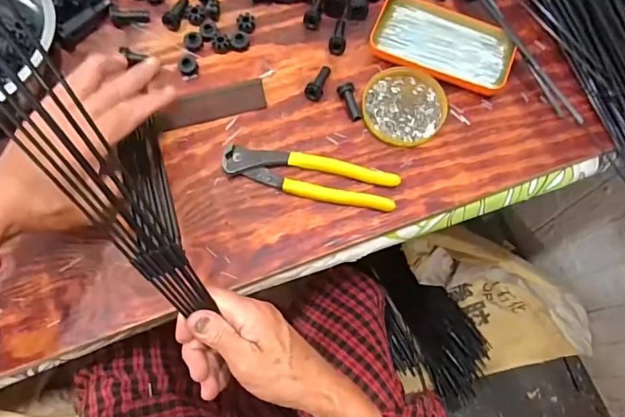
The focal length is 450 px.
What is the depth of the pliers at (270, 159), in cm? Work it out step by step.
Edges: (223, 154), (399, 185)
Physical size across the line of sight ≈ 16.9 cm
Size in pixels = √((399 - 223)² + (185 - 154)²) = 179 px
Distance from the camera = focal length · physical size / size in pixels = 450 · 16.9 / 179 = 42.5 cm
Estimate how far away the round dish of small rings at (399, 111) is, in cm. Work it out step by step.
Edges: (360, 106), (448, 106)
Physical size across the line of sight ≈ 8.8 cm
Size in pixels = 448 - 360 = 88 px
Distance from the camera = focal length · physical size / size in pixels = 450 · 8.8 / 88 = 45.0 cm
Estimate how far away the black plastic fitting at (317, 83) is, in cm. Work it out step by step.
Edges: (324, 66), (311, 101)
Physical size across the line of sight ≈ 3.8 cm
Size in pixels = √((324 - 311)² + (101 - 66)²) = 37 px
Distance from the camera = focal length · physical size / size in pixels = 450 · 3.8 / 37 = 46.2 cm
